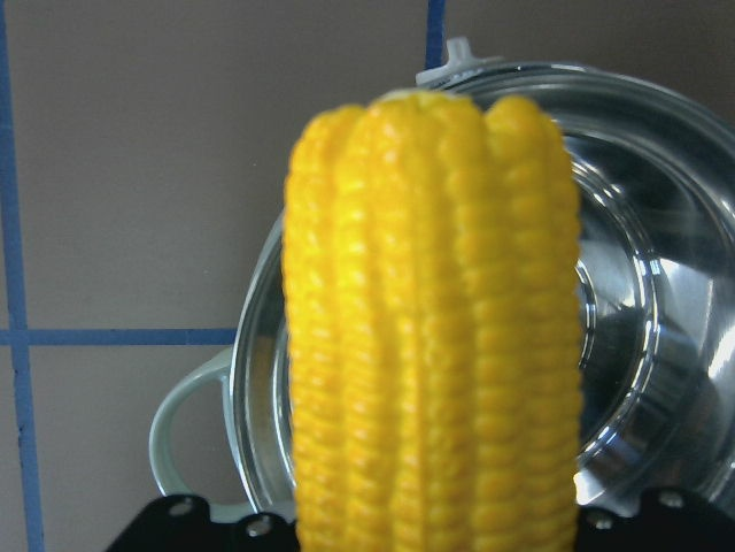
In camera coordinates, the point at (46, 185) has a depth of 305 millimetres.
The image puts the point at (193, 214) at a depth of 314 millimetres.
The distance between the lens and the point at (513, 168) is 85 millimetres.
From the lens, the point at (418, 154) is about 82 millimetres away.
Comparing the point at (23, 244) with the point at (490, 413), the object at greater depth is the point at (23, 244).
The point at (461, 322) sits 82 millimetres from the camera.
